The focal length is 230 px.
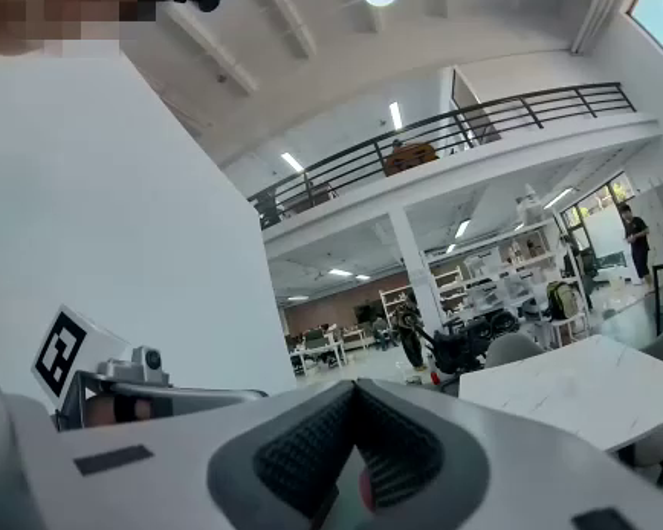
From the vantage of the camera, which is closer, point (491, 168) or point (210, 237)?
point (210, 237)

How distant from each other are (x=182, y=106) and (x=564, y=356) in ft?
19.617

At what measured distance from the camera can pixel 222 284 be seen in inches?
41.97

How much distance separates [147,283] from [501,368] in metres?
1.435

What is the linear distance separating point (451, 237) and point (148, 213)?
16.602 ft

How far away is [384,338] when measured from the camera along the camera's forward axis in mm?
5846

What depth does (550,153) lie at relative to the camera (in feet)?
7.104

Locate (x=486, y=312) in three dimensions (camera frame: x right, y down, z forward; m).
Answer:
(1.897, 0.583, 2.423)

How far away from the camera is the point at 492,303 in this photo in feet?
7.923

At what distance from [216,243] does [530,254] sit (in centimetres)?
337.3

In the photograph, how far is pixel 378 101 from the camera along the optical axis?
3734 millimetres

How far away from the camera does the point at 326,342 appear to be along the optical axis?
6.230 meters

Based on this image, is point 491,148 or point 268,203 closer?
point 491,148

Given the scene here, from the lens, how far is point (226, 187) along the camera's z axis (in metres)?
1.390

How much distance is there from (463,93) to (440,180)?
2.239 m

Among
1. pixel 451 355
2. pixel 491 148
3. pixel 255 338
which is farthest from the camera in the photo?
pixel 491 148

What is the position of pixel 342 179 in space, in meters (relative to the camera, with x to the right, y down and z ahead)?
(0.173, -1.421, 3.698)

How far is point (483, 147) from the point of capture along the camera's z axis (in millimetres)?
2491

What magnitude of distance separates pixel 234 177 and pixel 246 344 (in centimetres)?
469.9

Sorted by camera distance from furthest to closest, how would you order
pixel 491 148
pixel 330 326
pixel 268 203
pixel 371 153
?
pixel 330 326 → pixel 268 203 → pixel 371 153 → pixel 491 148

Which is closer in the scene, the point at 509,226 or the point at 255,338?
the point at 255,338

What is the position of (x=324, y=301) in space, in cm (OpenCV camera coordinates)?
(-21.2, 108.4, 676.8)

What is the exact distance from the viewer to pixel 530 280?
2221mm
